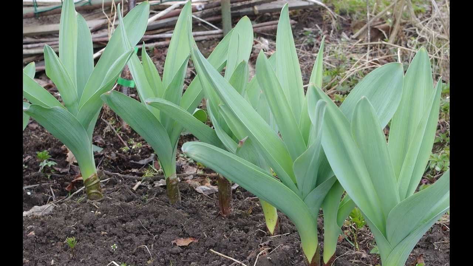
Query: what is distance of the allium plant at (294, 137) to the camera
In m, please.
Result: Relative to the camera, the allium plant at (294, 137) sits at a depth of 1.06 meters.
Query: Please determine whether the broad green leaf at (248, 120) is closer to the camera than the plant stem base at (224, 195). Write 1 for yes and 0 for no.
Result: 1
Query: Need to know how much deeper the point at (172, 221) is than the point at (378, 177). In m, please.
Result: The point at (172, 221) is farther from the camera than the point at (378, 177) by 0.32 meters.
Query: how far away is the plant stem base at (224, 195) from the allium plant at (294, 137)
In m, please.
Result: From the allium plant at (294, 137) to the plant stem base at (224, 195) it is 0.31 meters.
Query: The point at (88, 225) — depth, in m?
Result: In camera coordinates, the point at (88, 225) has a depth of 1.32 meters.
